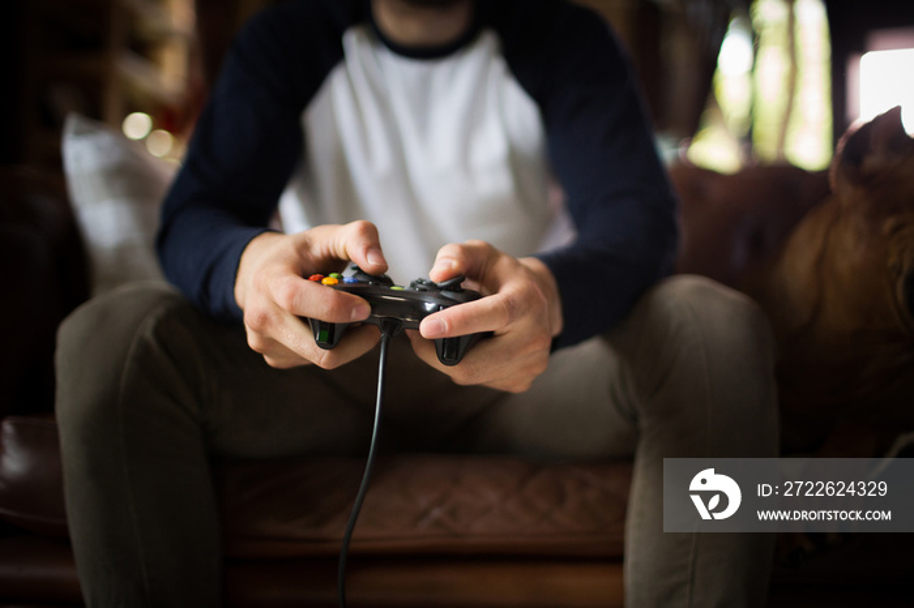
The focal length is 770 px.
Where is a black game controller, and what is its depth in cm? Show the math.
Position in the image: (398, 307)
Opposite edges: (308, 279), (485, 334)
Span in the image = √((485 - 308)² + (334 - 279)²) = 185 px
True span ≈ 14.4 cm
Depth = focal length × true span / span in the image = 770 × 14.4 / 185 = 59.9 cm
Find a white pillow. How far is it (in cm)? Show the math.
Position in the image: (114, 201)
Opposite edges: (97, 121), (132, 279)
Span in the image = √((132 - 97)² + (279 - 121)²) = 162 px
True span ≈ 24.6 cm
Depth = focal length × true span / span in the image = 770 × 24.6 / 162 = 116.9 cm
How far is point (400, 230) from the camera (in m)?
0.996
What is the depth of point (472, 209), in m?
1.008
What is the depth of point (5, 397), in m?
0.943
